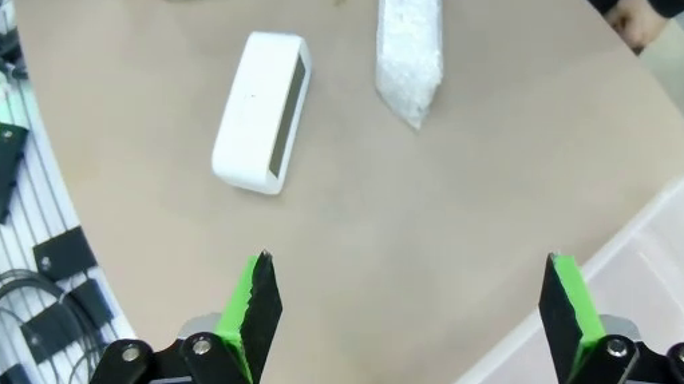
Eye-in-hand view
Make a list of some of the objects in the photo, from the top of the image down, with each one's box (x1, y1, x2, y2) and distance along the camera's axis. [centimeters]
1. white rectangular device: [211, 32, 312, 194], 38.3 cm
2. black plastic part: [33, 226, 96, 281], 53.5 cm
3. black plastic part: [21, 280, 112, 364], 49.7 cm

